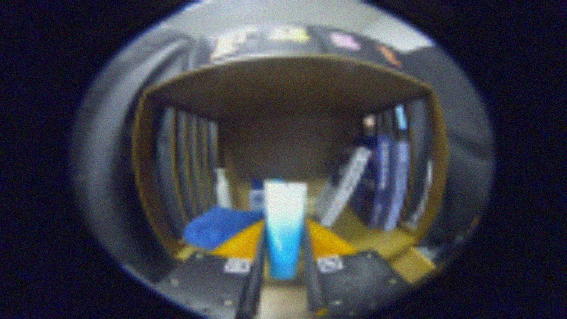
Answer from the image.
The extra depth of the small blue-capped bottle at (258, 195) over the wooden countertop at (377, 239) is 7.3 inches.
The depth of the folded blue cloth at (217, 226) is 10.3 inches.
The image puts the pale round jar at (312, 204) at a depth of 15.9 inches.
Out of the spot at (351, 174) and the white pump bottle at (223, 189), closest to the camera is the spot at (351, 174).
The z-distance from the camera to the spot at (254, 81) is 8.1 inches.
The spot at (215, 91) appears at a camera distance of 8.8 inches.
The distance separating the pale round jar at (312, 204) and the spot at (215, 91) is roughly 16.1 inches.
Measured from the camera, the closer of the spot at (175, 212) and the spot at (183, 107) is the spot at (183, 107).
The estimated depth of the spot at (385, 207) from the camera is 11.2 inches.
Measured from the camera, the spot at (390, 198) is 10.6 inches away.
